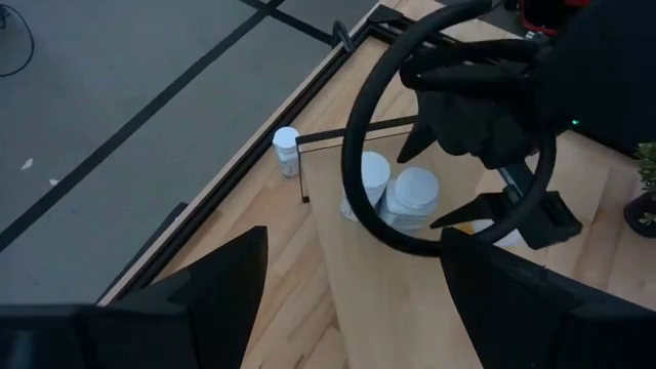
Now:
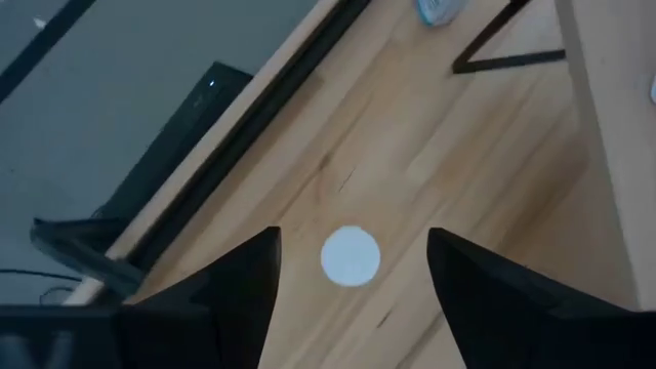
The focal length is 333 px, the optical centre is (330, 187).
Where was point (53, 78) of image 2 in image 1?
[54, 223]
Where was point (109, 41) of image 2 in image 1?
[106, 190]
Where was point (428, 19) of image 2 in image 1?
[284, 173]
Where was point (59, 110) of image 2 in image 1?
[53, 249]
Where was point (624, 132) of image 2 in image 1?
[328, 229]
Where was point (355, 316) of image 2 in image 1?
out of view
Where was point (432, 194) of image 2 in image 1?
[289, 279]
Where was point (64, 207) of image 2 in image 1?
hidden
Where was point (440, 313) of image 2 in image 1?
[296, 364]
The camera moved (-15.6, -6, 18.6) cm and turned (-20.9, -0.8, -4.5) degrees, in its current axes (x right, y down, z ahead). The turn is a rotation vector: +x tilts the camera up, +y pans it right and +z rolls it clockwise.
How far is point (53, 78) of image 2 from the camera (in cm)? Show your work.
In image 1: (54, 223)
Lens distortion: small
Without the rotation = (54, 223) rotated by (20.9, 0.8, 4.5) degrees = (54, 77)
Disparity in x = 54 - 53 = 1 px, too small to triangulate
Estimated depth ≈ 115.2 cm
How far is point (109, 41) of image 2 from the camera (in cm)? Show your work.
In image 1: (106, 190)
Lens distortion: small
Without the rotation = (106, 190) rotated by (20.9, 0.8, 4.5) degrees = (101, 45)
Disparity in x = 101 - 109 = -8 px, too small to triangulate
Estimated depth ≈ 116.8 cm
